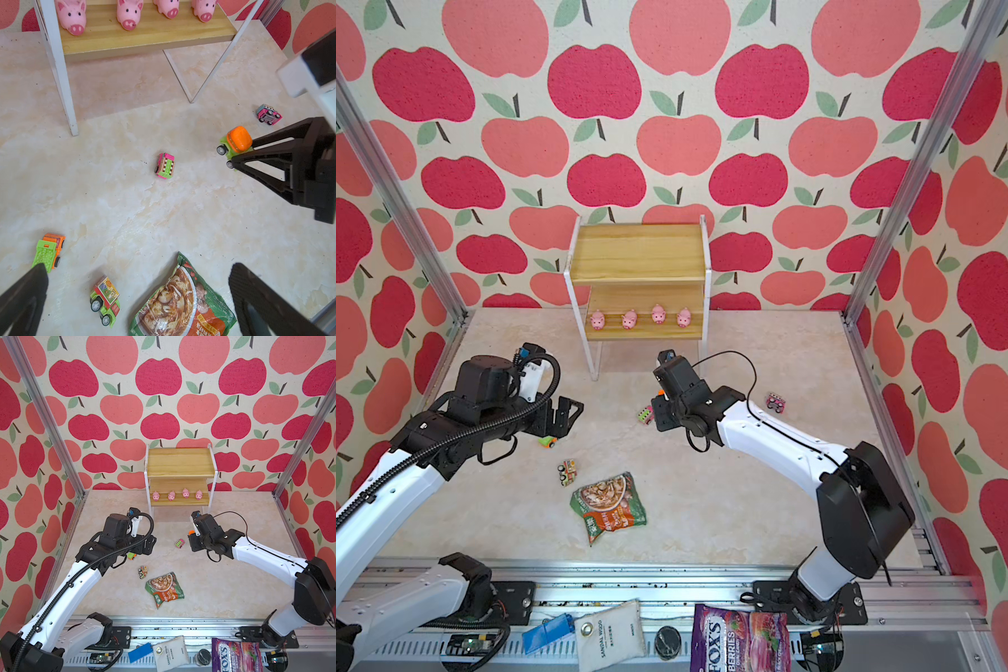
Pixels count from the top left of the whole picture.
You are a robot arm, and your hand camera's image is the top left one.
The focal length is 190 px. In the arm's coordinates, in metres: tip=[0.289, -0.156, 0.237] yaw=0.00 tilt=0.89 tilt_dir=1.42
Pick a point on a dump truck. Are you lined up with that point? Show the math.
Dump truck: at (50, 250)
Where the gripper would land if it went straight down: (111, 259)
Gap right in the image ≈ -0.087 m
Gap up in the image ≈ 0.013 m
Image right, in the arm's axes = (cos(yaw), sin(yaw)) = (cos(0.00), sin(0.00)) = (1.000, 0.000)
Image up, in the arm's axes = (-sin(yaw), cos(yaw)) = (0.000, 1.000)
Move = gap right × image right + gap up × image up = -0.087 × (1.000, 0.000) + 0.013 × (0.000, 1.000) = (-0.087, 0.013) m
New position = tip + move = (0.289, -0.156) + (-0.087, 0.013) = (0.202, -0.143) m
Distance to move = √((-0.087)² + 0.013²) = 0.088 m
Lined up (within 0.02 m)? 0.088 ≥ 0.02, so no
